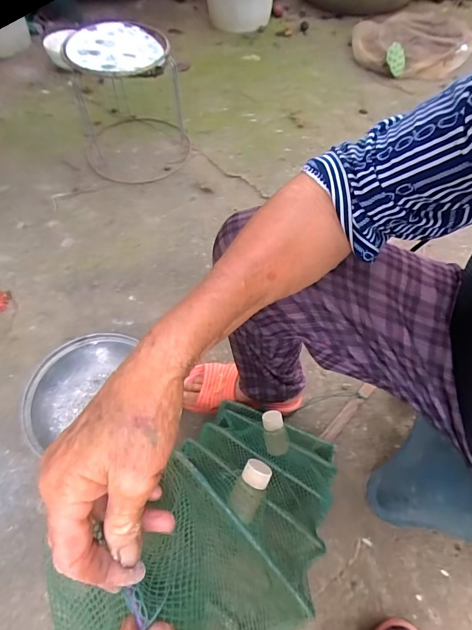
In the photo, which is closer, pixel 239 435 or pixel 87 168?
pixel 239 435

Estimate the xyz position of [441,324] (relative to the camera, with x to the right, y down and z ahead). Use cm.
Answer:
(19.0, 0.9, 34.2)

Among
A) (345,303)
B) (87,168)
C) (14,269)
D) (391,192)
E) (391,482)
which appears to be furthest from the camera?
(87,168)

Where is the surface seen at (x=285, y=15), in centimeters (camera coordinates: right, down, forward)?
(19.0, -115.2, 142.3)

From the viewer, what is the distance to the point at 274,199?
270 mm

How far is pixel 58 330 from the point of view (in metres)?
0.73

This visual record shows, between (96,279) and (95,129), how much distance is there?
507mm

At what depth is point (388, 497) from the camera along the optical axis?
56.3cm

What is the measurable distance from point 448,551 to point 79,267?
2.792 feet

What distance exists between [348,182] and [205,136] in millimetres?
881

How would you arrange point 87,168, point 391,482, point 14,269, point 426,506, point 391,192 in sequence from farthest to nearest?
point 87,168, point 14,269, point 391,482, point 426,506, point 391,192

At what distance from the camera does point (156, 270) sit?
81.5cm

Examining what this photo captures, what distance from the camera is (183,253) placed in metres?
0.83

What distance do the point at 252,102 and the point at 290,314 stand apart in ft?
3.23

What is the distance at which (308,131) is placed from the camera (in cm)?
105.8

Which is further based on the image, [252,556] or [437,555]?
[437,555]

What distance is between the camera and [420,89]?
3.882ft

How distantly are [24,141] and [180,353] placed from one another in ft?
3.42

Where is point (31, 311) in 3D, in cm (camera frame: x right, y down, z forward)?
(-41.5, -0.8, 75.0)

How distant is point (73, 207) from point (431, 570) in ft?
3.28

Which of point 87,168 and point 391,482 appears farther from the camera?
point 87,168

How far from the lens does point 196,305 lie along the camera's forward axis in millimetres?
225

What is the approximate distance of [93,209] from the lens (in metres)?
0.88
